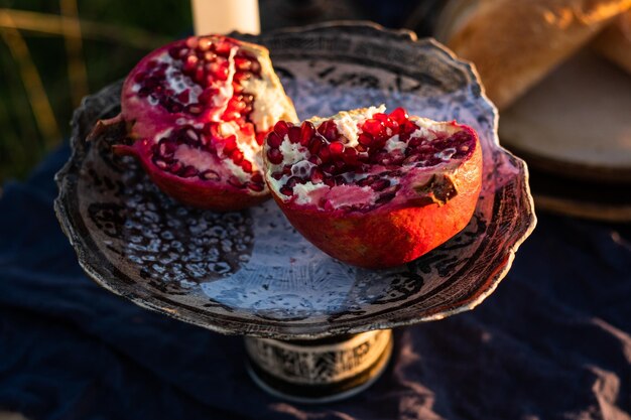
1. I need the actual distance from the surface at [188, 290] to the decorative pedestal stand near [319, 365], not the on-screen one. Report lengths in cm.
8.1 centimetres
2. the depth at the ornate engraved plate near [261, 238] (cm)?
53.6 centimetres
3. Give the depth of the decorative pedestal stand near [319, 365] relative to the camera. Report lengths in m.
0.542 metres
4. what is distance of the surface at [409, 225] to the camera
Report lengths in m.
0.478 metres
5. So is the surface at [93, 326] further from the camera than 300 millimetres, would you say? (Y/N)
Y
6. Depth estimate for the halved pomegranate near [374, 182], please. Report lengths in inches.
19.1 inches
